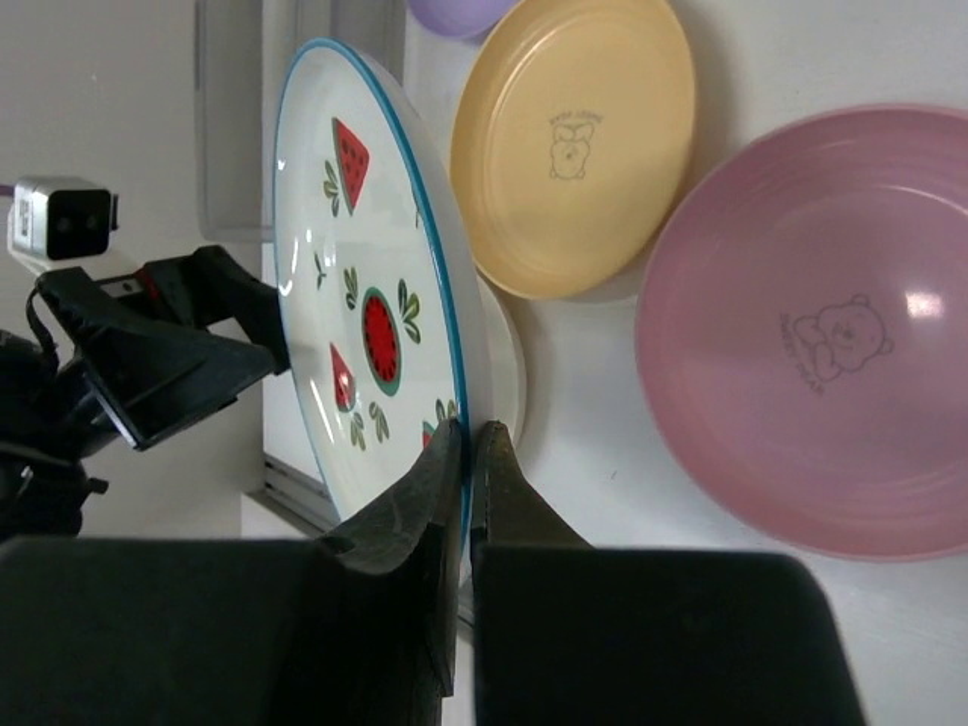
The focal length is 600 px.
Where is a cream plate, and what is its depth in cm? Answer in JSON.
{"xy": [374, 268], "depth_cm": 20.5}
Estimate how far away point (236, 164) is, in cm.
67.9
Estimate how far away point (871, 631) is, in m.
0.28
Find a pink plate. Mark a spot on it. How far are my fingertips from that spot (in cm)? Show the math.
Where the fingertips would meet: pixel (474, 435), depth ~ 14.9 cm
Pink plate: pixel (802, 325), depth ~ 29.0 cm
Ahead = object depth - fingertip depth = 29.0 - 14.9 = 14.1 cm
Right of the fingertips ~ 15.6 cm
Down from the fingertips ~ -3.5 cm
Total distance = sqrt(ahead**2 + right**2 + down**2) = sqrt(14.1**2 + 15.6**2 + (-3.5)**2) = 21.3 cm
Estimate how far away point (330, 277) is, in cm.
24.0
